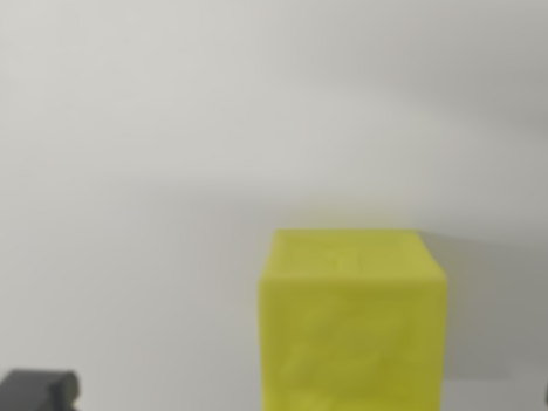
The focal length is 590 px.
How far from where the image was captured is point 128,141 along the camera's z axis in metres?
0.211

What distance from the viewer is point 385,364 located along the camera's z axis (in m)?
0.169

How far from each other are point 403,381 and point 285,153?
8.6 cm

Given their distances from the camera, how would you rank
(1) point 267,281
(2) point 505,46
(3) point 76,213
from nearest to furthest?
(1) point 267,281
(2) point 505,46
(3) point 76,213

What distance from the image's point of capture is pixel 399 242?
196 millimetres

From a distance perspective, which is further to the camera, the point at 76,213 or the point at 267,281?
the point at 76,213

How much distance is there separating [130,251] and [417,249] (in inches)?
4.06

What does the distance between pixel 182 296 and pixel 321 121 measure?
0.082m

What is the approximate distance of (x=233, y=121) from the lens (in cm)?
20.7

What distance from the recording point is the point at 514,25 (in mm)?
195

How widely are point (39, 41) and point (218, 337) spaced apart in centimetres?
12.0

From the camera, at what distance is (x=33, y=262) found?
22.3 centimetres

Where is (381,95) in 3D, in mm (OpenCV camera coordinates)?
(37, -37, 202)

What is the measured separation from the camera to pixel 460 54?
19.8 centimetres

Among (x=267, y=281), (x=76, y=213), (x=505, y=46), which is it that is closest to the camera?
(x=267, y=281)

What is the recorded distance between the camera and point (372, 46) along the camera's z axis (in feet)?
0.653

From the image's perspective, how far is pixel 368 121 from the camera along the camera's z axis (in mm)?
204

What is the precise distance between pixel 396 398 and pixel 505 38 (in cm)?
12.2

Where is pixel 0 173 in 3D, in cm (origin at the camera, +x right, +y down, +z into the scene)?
(-9.5, -1.1, 21.7)

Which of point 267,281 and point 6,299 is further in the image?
point 6,299

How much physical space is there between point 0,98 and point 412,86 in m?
0.140

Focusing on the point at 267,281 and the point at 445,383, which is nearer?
the point at 267,281

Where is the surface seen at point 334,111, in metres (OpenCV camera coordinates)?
(0.021, -0.032, 0.204)
